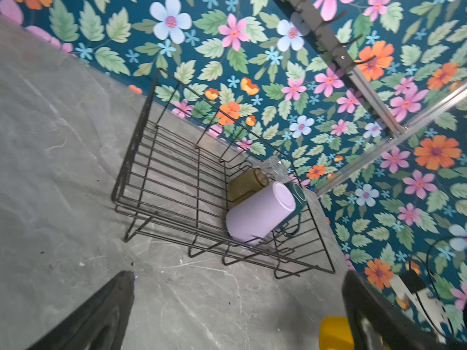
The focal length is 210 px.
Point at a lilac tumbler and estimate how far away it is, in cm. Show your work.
Pixel: (258, 214)
Edges: (249, 197), (271, 229)
Span in the image = sqrt((271 - 249)**2 + (229 - 197)**2) = 39 px
Real span ~ 7.1 cm
Depth = focal length * real span / span in the image = 210 * 7.1 / 39 = 38.2 cm
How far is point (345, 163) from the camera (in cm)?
93.4
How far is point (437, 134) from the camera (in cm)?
75.5
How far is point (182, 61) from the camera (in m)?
0.550
